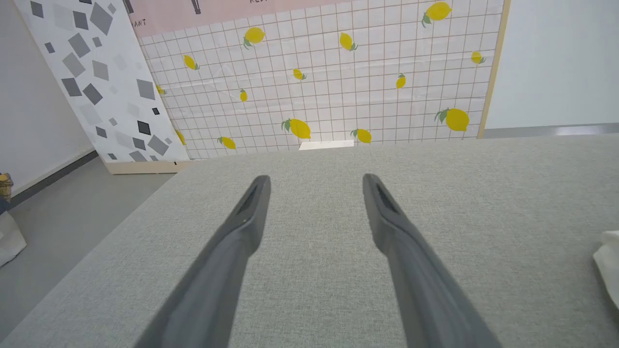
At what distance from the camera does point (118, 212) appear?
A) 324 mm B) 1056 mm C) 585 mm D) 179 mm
B) 1056 mm
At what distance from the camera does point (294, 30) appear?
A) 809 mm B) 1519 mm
A) 809 mm
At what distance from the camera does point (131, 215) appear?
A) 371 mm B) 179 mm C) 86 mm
A) 371 mm
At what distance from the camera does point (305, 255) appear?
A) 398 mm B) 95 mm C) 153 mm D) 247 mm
D) 247 mm
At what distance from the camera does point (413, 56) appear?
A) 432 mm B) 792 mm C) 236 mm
B) 792 mm
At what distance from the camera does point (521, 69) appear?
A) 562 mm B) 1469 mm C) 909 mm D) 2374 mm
C) 909 mm
